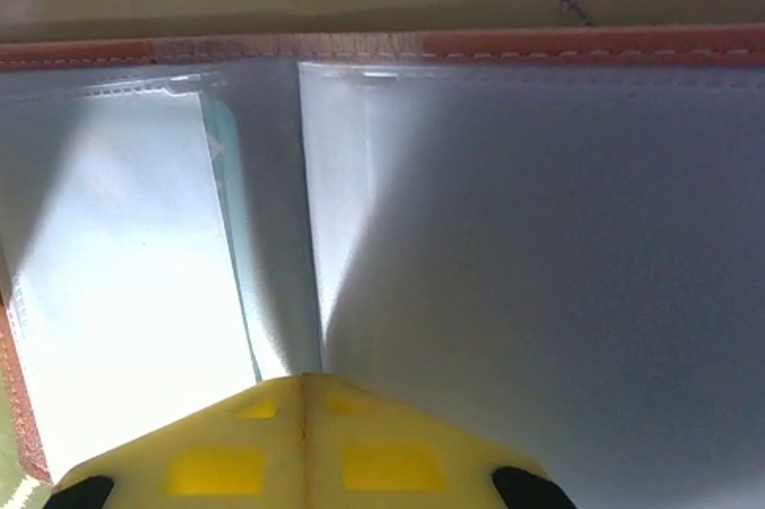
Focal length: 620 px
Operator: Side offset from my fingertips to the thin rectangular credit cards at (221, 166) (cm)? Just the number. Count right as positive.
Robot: -1.2
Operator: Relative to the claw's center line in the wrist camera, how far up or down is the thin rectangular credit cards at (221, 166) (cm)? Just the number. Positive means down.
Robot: -3.4
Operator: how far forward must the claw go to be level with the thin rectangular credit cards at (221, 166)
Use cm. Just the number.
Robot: 1.4
